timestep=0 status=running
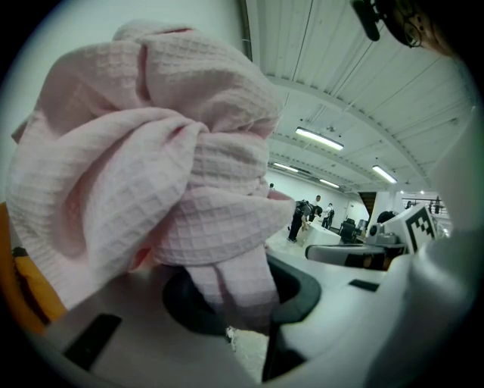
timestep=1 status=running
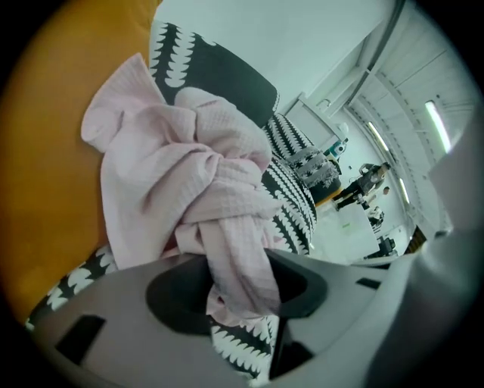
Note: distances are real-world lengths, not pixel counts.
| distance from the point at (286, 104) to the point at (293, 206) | 76.0 cm |
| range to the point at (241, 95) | 30.2 cm |
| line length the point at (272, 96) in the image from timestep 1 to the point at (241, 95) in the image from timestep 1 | 21.8 cm |
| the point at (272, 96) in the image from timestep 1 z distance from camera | 41.6 cm |
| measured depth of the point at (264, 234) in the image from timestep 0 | 7.1 cm |
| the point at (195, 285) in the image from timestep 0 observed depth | 5.7 cm |
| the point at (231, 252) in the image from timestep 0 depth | 6.3 cm |
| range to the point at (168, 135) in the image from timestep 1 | 9.3 cm |
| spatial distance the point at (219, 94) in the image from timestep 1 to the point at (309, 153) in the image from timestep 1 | 46.4 cm |
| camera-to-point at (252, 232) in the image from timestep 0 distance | 6.8 cm |
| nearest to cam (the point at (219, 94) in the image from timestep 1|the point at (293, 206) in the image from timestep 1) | The point at (219, 94) in the image from timestep 1 |
